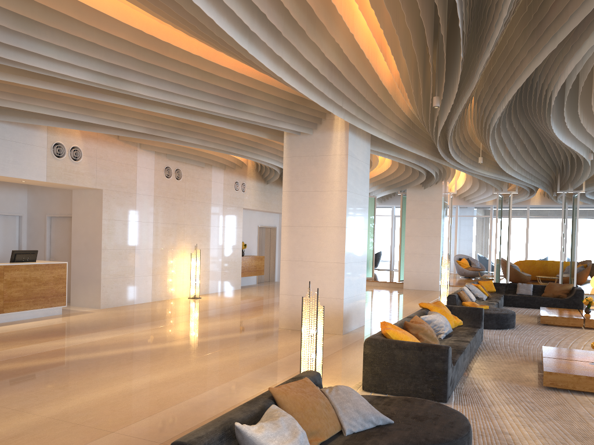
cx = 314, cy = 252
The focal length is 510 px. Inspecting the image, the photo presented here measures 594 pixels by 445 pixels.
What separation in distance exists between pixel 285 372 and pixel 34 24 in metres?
4.72

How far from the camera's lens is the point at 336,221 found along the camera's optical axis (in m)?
8.95

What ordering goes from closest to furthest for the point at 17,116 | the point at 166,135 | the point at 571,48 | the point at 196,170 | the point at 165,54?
the point at 571,48, the point at 165,54, the point at 17,116, the point at 166,135, the point at 196,170

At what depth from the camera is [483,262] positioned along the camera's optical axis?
2448cm

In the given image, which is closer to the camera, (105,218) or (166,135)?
(166,135)

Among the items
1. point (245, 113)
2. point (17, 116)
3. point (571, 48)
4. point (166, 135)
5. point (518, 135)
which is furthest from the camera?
point (518, 135)

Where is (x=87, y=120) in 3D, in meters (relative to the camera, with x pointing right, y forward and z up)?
(-3.80, 8.59, 2.21)

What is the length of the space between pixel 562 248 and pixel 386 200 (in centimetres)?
1060

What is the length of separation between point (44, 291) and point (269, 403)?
820cm

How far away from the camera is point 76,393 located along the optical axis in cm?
524

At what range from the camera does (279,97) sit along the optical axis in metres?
8.12

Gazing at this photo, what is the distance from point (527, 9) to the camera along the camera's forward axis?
4.95 metres

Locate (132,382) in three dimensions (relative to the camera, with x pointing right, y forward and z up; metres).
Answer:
(-2.02, 5.71, -1.44)

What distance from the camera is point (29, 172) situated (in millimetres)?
9508

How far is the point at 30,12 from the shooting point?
5089 mm

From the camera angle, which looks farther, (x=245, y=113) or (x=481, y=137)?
(x=481, y=137)

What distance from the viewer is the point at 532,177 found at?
15.1m

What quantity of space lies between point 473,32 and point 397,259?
2094cm

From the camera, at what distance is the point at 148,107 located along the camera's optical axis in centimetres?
768

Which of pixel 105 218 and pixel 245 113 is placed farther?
pixel 105 218

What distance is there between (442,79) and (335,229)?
10.3ft

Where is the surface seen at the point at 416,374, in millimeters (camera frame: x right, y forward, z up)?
(1042, 5288, -1260)

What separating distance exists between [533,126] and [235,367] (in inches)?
331
